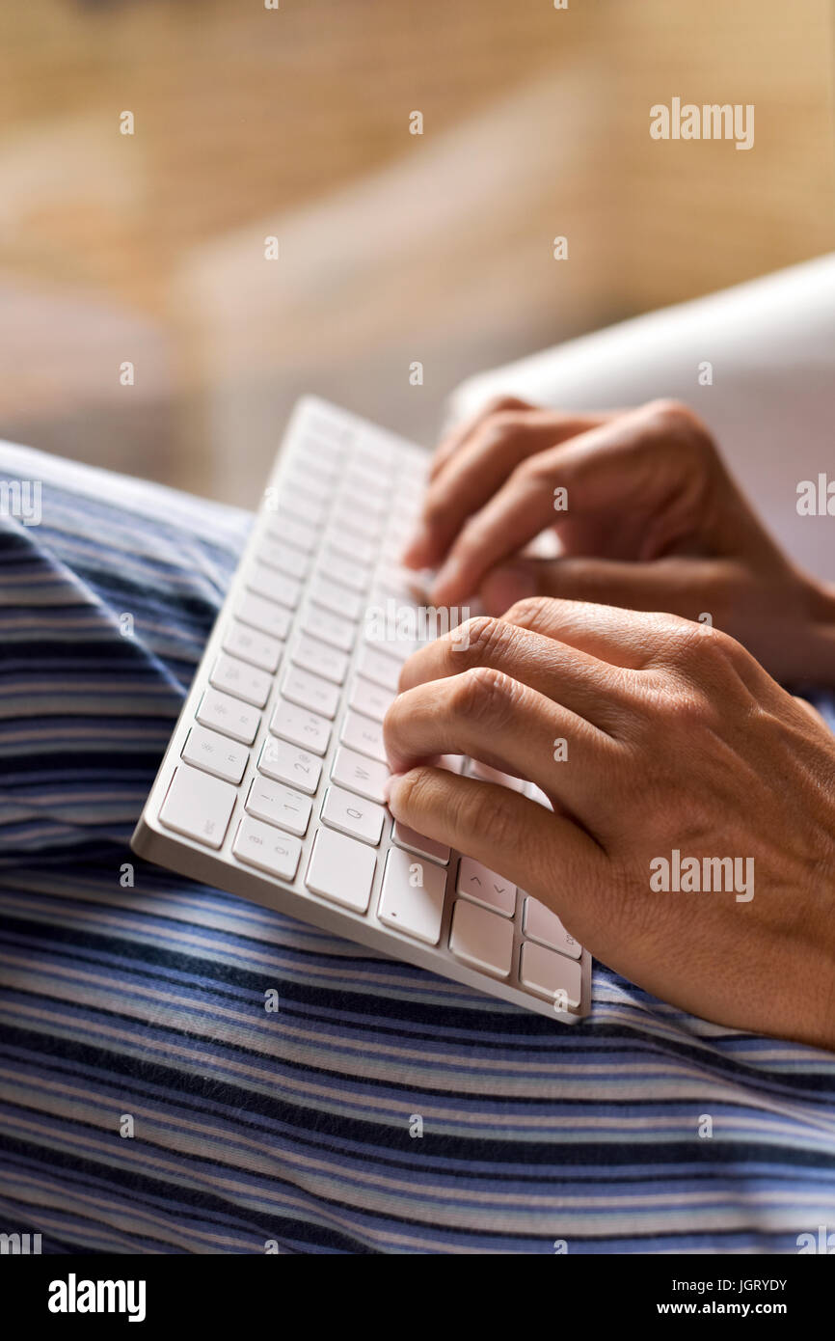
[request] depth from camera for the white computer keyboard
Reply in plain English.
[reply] About 398 millimetres from the camera.
